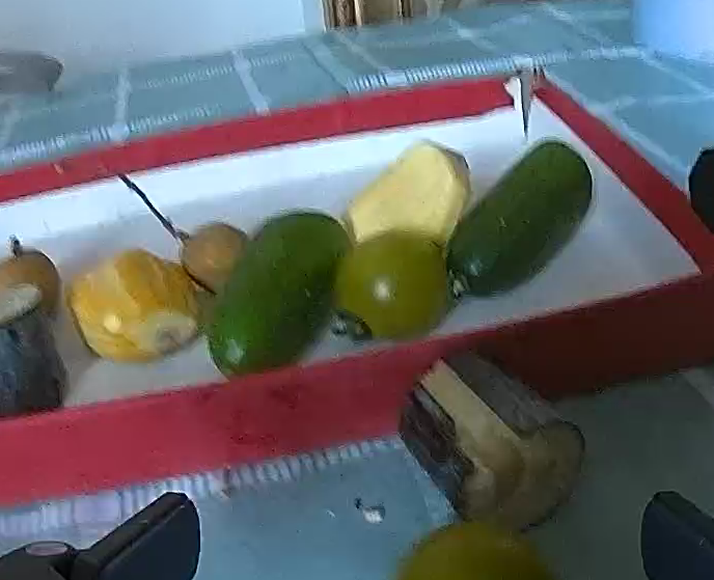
In camera coordinates, point x=87, y=224 has a depth of 35.0 cm.
In camera coordinates, the sugarcane stub at x=7, y=354 has a depth of 22.1 cm.
In this image, the depth of the shallow red tray at x=244, y=426 is roughly 19.8 cm.
